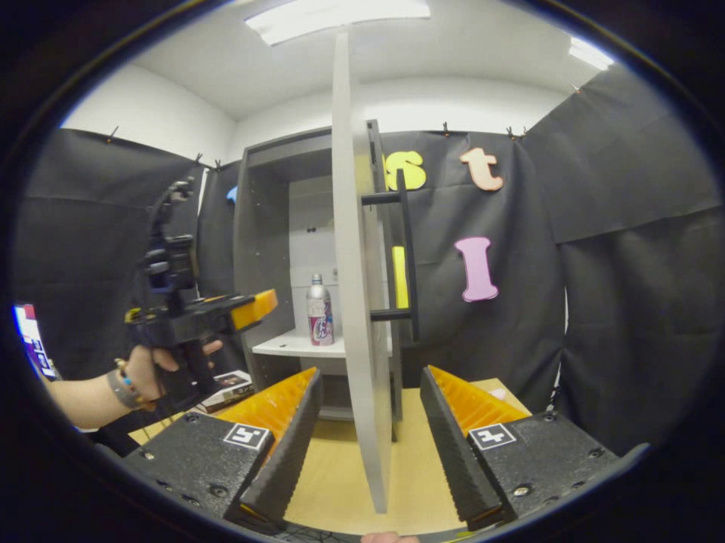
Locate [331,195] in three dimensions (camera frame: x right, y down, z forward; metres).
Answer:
(-0.097, -0.271, 0.727)

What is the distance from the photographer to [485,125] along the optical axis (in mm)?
999

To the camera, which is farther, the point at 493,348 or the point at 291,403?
the point at 493,348

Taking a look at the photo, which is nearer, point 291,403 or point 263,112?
point 291,403

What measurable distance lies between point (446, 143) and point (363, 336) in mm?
1214

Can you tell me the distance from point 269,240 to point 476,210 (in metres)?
0.818

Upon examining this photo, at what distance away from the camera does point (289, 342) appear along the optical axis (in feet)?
1.941

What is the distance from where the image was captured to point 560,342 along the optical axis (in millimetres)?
783

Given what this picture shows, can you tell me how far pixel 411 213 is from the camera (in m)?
0.983

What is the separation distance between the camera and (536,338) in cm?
81.8

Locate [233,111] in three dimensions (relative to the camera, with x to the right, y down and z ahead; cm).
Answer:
(-113.3, -158.0, 144.7)

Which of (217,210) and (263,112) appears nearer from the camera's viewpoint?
(217,210)

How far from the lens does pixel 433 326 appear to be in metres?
0.916

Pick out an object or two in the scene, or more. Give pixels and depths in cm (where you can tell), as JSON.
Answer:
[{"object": "handle", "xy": [410, 264]}, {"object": "desk", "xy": [338, 467]}, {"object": "door", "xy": [357, 302], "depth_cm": 13.7}]

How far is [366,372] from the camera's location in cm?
14.0

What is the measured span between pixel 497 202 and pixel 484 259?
0.984ft

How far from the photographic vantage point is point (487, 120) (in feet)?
3.417

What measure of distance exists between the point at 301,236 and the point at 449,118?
3.900 ft
